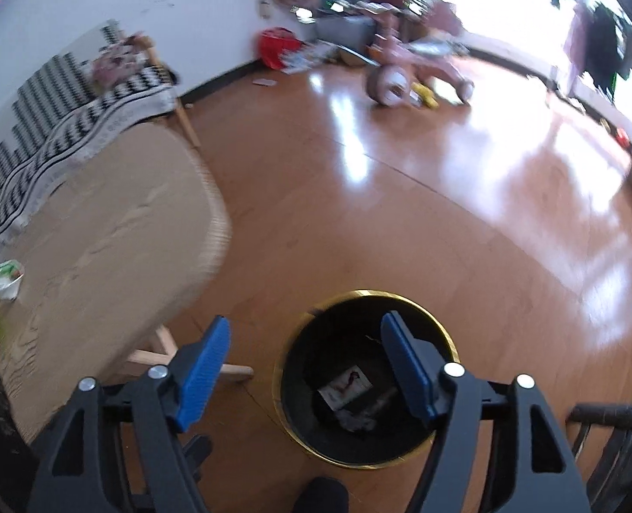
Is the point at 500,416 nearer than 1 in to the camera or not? No.
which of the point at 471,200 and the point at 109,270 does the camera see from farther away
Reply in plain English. Out of the point at 471,200 and the point at 109,270, the one further from the camera is the point at 471,200.
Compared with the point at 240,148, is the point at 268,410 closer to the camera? Yes.
